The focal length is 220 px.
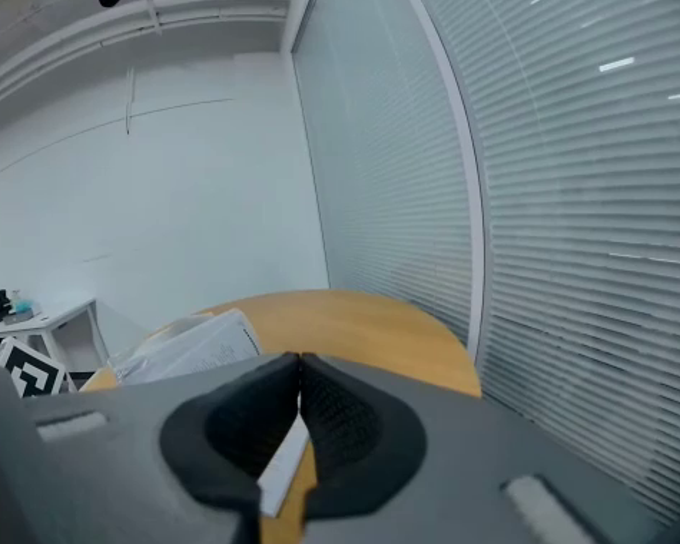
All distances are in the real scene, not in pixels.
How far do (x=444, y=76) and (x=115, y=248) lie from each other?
2.101 m

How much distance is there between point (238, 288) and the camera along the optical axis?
4.939 feet

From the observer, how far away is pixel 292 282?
5.293ft

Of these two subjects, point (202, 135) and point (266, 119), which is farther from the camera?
point (266, 119)

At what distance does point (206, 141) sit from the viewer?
1257mm

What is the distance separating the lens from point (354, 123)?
0.832m

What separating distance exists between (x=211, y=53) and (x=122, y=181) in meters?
1.386

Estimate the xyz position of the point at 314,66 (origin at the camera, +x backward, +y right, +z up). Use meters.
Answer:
(-0.965, -0.102, 1.231)

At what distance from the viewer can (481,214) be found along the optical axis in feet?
1.512

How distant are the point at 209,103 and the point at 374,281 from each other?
1817 millimetres

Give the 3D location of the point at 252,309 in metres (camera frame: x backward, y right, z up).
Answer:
(-0.818, -0.344, -0.159)

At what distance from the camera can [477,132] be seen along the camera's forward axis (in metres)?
0.413

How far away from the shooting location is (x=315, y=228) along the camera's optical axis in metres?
1.551

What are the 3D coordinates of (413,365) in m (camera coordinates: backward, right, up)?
(-0.452, 0.159, -0.200)

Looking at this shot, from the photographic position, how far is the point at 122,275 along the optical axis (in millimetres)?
1146

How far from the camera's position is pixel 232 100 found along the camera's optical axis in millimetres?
1275

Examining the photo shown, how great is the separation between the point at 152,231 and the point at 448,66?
1.861 metres

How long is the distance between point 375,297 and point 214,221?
125.8 centimetres

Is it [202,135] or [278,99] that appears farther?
[278,99]

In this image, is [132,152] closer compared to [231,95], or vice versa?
[132,152]

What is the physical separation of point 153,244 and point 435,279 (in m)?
1.758
